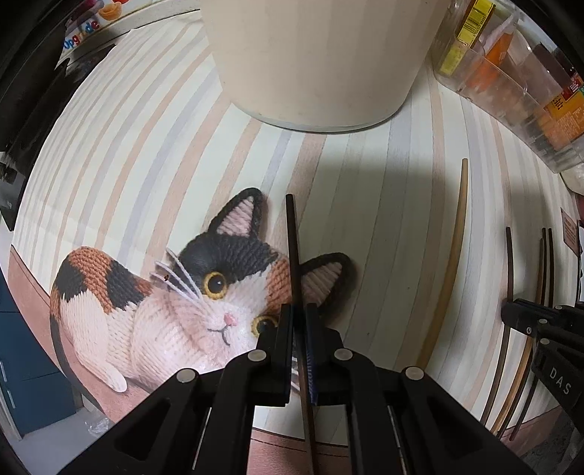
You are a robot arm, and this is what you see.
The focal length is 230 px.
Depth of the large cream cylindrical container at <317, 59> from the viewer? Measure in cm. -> About 9cm.
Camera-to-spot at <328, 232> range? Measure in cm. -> About 14cm.
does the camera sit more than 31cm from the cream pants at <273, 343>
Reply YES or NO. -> I don't see the cream pants anywhere in the frame.
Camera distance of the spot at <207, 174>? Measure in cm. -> About 15cm.
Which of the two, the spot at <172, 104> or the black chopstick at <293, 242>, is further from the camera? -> The spot at <172, 104>.
